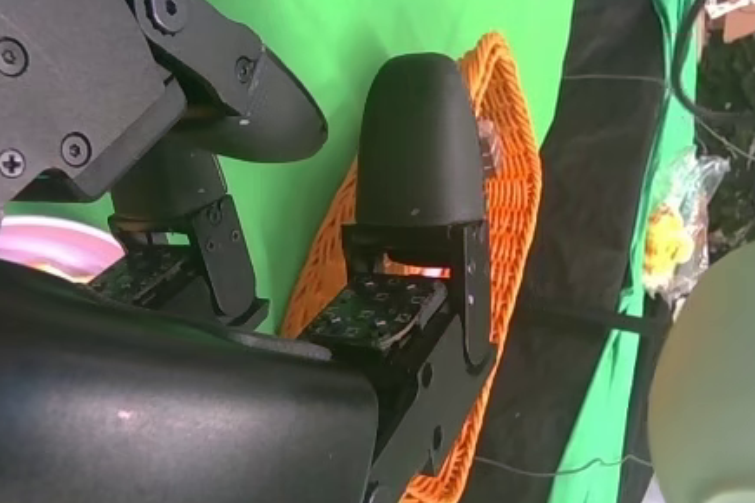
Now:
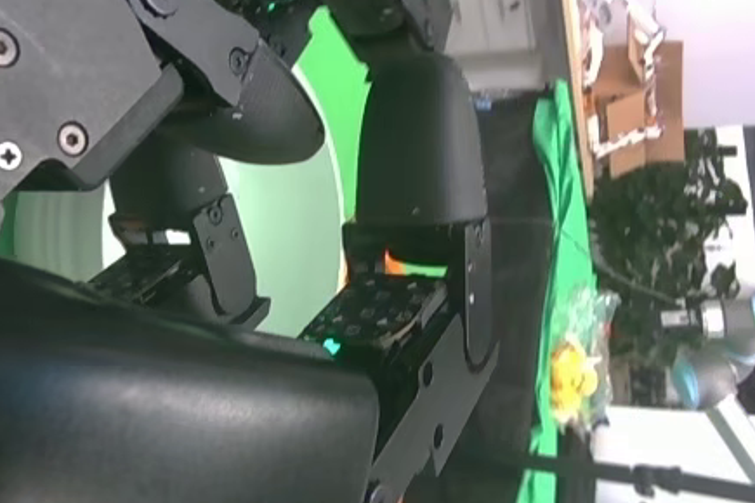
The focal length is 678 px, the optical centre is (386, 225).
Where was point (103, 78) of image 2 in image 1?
moved
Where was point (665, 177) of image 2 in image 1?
out of view
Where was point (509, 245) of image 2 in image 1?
[614, 103]
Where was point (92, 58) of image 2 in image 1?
moved
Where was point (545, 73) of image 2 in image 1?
out of view
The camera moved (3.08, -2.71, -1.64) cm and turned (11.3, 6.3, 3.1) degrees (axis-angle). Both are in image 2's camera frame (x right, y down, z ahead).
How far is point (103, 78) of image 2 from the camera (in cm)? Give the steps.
Match in image 1: it moved, so can't triangulate
Depth by eye: about 10.7 cm
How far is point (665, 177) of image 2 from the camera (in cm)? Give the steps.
Match in image 1: out of view, so can't triangulate
Depth by eye: about 438.2 cm
